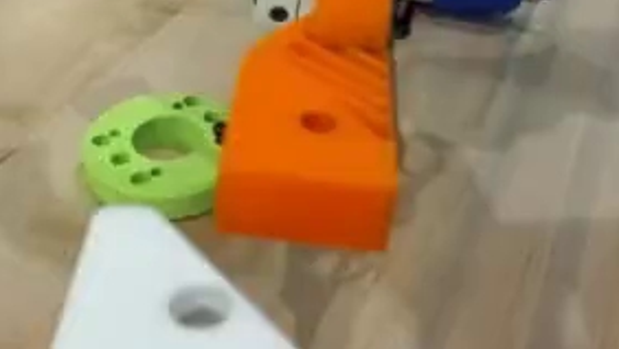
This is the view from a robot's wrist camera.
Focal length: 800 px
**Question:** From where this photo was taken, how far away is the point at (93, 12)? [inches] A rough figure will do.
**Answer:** ~22 inches

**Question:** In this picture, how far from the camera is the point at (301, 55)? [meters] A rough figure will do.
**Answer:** ~0.21 meters

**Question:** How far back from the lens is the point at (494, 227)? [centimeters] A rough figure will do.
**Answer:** ~41 centimeters

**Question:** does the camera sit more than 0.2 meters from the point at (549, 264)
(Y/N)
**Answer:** Y

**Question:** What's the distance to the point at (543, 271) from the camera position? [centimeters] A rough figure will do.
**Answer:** ~39 centimeters

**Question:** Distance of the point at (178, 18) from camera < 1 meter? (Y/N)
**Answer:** Y

